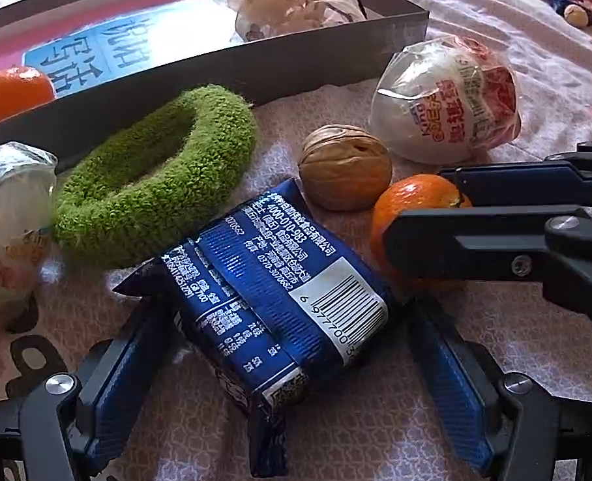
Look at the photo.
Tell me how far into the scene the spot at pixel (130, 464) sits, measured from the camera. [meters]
0.09

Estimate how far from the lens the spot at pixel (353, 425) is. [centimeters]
10

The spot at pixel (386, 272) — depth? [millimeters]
118

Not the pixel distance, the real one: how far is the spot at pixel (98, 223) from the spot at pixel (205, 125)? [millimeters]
45

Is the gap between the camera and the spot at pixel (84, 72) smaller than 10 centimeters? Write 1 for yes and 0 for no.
0

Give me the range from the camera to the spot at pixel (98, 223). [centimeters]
10

